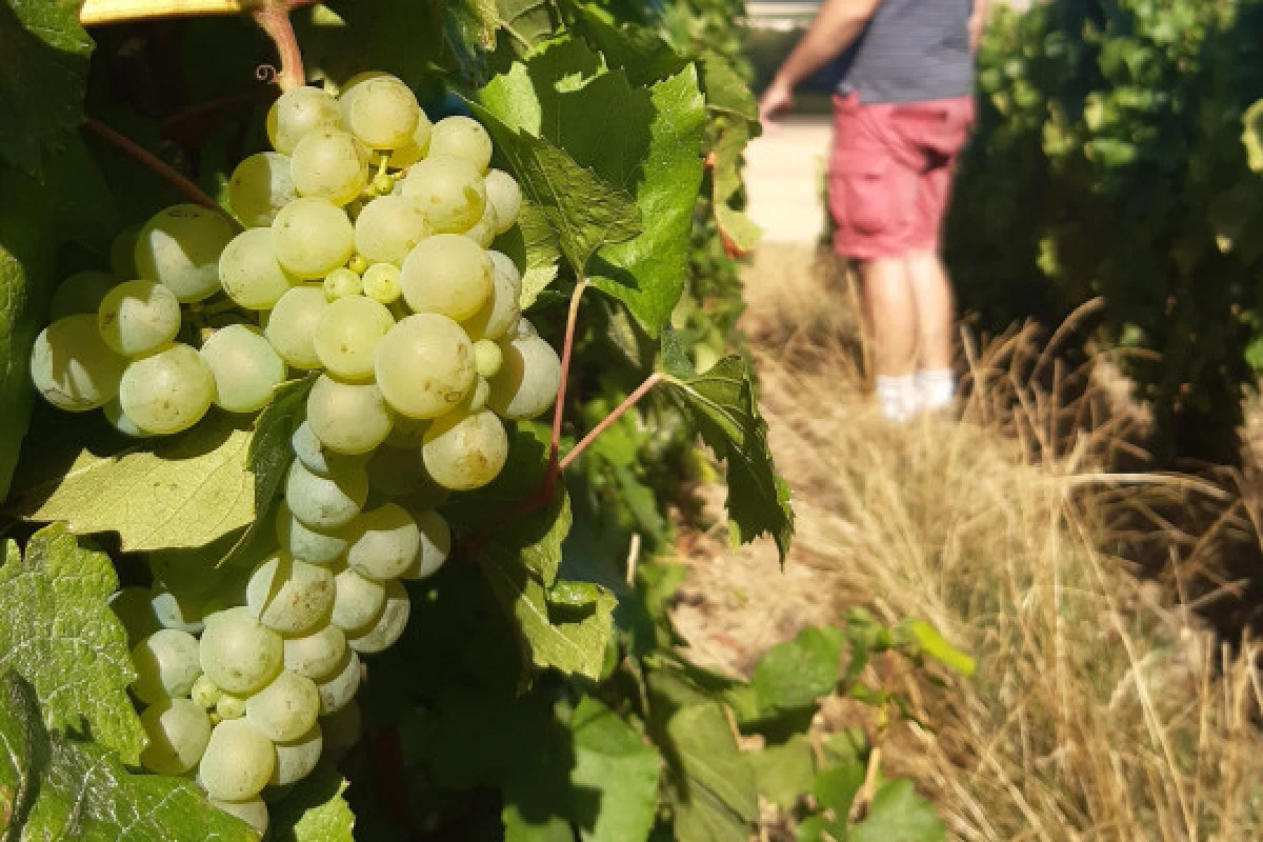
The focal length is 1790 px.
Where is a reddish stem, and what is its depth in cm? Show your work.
Location: (153, 164)
Edge pixels: (87, 119), (222, 211)
Apparent size = sqrt((222 - 87)^2 + (211 - 119)^2) = 163 px
Physical size: about 2.5 cm
Depth = focal length * physical size / apparent size = 1790 * 2.5 / 163 = 27.5 cm
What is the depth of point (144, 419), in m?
0.266
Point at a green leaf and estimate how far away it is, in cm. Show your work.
Location: (153, 489)
Edge pixels: (17, 510), (252, 475)
Apparent size = sqrt((252 - 17)^2 + (510 - 475)^2) = 238 px
Physical size: about 3.7 cm
Depth = focal length * physical size / apparent size = 1790 * 3.7 / 238 = 27.8 cm
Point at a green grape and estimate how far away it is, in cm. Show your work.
Location: (428, 359)
Edge pixels: (409, 417), (441, 316)
Apparent size = sqrt((441 - 409)^2 + (417 - 316)^2) = 106 px
Physical size: about 1.5 cm
Depth = focal length * physical size / apparent size = 1790 * 1.5 / 106 = 25.3 cm
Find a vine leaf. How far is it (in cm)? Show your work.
Location: (733, 442)
Edge pixels: (669, 331), (783, 561)
Apparent size = sqrt((783 - 669)^2 + (561 - 331)^2) = 257 px
Physical size: about 4.5 cm
Depth = focal length * physical size / apparent size = 1790 * 4.5 / 257 = 31.3 cm
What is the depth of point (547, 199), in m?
0.290
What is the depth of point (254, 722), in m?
0.278
